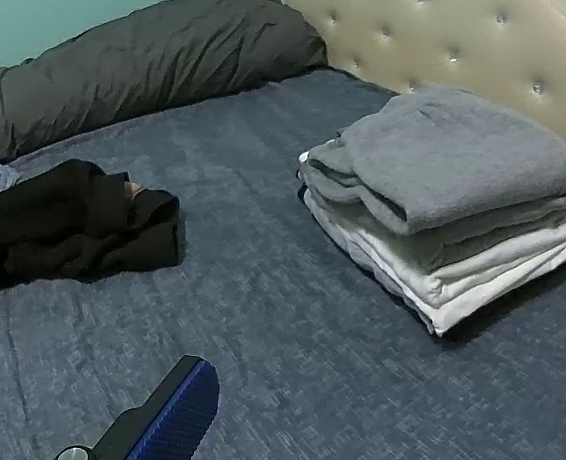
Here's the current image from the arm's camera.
point-to-point distance the cream tufted headboard at [478, 28]–the rolled dark grey duvet at [67, 86]: 842 mm
the cream tufted headboard at [478, 28] distance from viewpoint: 708 mm
less depth (the crumpled black garment at [22, 237] vs the rolled dark grey duvet at [67, 86]): the crumpled black garment
shallower of the point at [312, 112] and the point at [299, 290]: the point at [299, 290]
